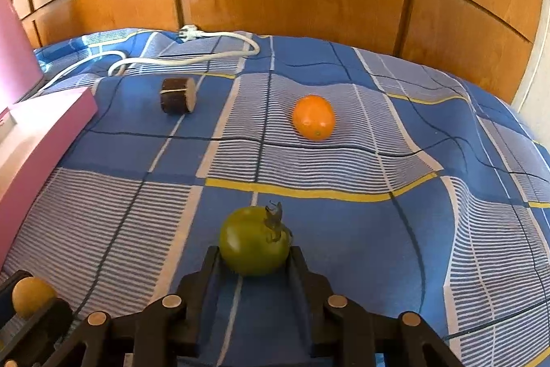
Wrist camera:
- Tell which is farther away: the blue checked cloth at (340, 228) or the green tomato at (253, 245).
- the blue checked cloth
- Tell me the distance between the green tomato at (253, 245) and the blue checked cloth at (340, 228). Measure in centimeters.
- about 6.3 centimeters
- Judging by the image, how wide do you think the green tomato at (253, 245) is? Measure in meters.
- about 0.033 meters
